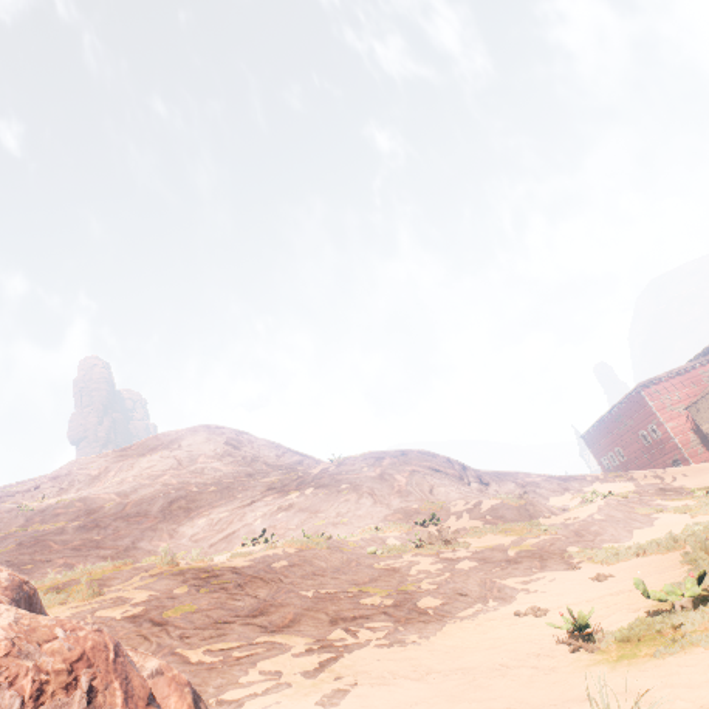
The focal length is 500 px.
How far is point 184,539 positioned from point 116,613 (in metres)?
14.6

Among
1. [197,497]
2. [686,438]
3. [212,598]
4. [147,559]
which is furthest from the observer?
[686,438]

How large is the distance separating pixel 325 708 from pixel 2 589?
3492 millimetres

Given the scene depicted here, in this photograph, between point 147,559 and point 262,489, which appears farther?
point 262,489

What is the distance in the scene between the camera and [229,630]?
26.1 feet

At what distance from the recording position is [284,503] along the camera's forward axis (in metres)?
23.7

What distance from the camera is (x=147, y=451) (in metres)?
41.9

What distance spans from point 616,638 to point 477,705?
1674 mm

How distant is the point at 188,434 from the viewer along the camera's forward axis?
144 feet

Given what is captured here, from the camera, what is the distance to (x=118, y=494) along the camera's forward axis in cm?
2880

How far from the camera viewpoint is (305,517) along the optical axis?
2145 centimetres

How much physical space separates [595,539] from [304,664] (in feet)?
34.8

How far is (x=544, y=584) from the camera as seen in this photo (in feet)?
34.8

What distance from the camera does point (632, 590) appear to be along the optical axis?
7.82 metres

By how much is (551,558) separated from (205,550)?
46.2 feet

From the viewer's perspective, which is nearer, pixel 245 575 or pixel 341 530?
pixel 245 575

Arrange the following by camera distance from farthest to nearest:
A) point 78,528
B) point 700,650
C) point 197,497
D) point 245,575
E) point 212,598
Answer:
point 197,497 > point 78,528 > point 245,575 > point 212,598 > point 700,650

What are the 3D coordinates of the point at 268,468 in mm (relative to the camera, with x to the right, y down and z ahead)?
(-6360, 8730, 37691)

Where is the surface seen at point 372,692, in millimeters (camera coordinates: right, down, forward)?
(217, 3860, 5621)

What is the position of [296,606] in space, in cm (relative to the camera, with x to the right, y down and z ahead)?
(-102, 459, 903)

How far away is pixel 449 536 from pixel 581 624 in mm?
9918

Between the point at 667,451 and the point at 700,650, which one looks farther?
the point at 667,451

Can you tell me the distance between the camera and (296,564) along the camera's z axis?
11400 millimetres
